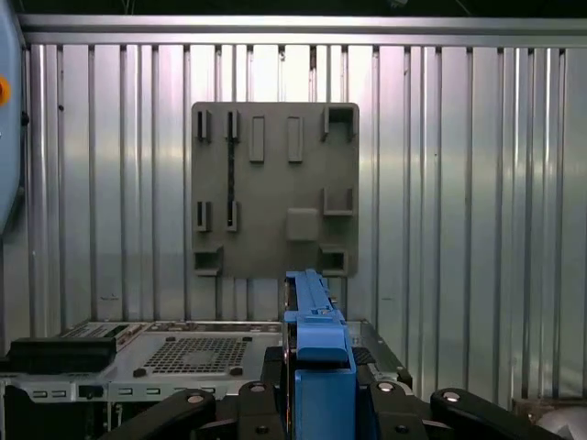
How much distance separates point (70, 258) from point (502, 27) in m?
0.623

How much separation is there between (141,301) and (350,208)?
290 millimetres

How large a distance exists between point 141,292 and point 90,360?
155mm

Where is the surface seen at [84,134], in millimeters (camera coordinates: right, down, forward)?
(-262, -114, 458)

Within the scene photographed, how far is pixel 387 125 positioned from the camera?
0.462 metres

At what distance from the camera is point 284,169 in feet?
1.478

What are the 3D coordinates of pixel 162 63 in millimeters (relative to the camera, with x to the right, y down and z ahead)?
(-162, -203, 457)

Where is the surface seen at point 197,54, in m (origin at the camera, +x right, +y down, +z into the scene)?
(-0.118, -0.214, 0.457)

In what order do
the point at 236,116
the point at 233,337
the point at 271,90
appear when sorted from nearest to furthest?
the point at 233,337
the point at 236,116
the point at 271,90

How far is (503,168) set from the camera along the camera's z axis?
0.465 meters

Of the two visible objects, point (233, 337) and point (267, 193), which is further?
point (267, 193)

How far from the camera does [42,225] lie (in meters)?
0.461

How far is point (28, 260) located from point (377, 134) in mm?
475

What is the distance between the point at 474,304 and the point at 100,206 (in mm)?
497

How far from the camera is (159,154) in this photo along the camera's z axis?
0.461m

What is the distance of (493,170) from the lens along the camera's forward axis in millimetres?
465

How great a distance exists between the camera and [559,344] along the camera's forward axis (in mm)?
470

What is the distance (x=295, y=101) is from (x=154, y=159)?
19.5 cm

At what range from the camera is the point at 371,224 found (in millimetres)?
464

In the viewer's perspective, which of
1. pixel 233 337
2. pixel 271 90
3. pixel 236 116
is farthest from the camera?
pixel 271 90

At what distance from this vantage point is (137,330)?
417 millimetres

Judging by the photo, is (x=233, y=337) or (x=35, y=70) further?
(x=35, y=70)

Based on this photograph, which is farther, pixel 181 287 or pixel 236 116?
pixel 181 287
